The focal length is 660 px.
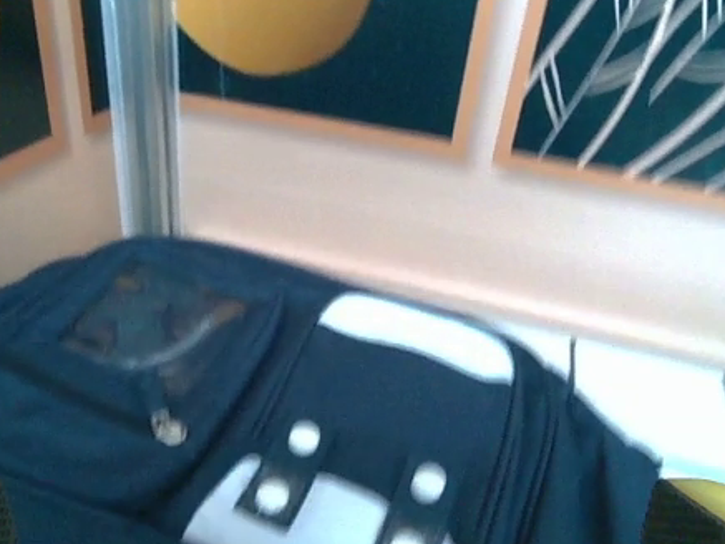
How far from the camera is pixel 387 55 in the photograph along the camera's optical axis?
0.454 meters

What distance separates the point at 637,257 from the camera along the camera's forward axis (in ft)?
1.557

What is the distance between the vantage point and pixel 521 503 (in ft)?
0.949

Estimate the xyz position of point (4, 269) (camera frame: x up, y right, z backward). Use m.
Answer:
(0.001, -0.217, -0.382)

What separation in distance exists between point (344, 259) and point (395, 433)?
0.790ft

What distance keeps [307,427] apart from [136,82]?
0.298m

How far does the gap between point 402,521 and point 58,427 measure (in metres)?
0.156

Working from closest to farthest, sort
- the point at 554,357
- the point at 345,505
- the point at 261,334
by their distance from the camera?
the point at 345,505 → the point at 261,334 → the point at 554,357

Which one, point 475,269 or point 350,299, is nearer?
point 350,299

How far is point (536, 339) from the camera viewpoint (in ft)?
1.554

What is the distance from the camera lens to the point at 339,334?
355mm

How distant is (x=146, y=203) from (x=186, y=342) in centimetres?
20.4

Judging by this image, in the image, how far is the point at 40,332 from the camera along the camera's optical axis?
325 mm

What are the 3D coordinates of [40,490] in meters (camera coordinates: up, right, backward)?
(-0.088, -0.129, -0.254)

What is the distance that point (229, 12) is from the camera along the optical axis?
463 mm

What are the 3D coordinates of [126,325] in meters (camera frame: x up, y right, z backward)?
(-0.029, -0.126, -0.342)

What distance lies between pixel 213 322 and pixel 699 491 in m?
0.298

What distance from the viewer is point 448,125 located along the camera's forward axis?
46.7 centimetres

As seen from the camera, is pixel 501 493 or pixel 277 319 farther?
pixel 277 319

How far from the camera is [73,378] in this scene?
0.306 meters

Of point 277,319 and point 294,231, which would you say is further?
point 294,231

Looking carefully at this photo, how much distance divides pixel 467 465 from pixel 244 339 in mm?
132

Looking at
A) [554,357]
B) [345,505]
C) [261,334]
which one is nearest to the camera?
[345,505]
